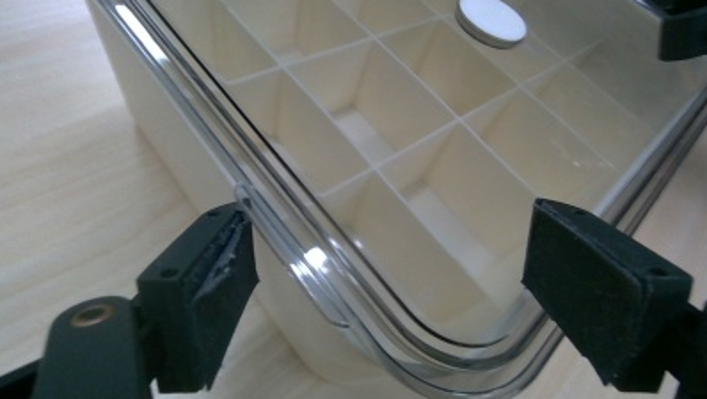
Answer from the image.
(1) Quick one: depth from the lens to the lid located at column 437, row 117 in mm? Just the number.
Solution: 189
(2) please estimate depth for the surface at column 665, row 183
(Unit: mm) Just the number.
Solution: 152
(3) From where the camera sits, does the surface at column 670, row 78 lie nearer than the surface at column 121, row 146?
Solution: No
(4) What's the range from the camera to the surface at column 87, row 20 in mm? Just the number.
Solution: 215
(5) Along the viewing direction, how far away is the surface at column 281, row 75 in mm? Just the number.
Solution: 170
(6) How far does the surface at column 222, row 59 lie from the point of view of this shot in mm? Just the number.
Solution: 202
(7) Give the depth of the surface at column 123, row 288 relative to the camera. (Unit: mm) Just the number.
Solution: 149
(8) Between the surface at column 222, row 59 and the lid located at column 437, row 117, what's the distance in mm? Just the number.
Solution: 116
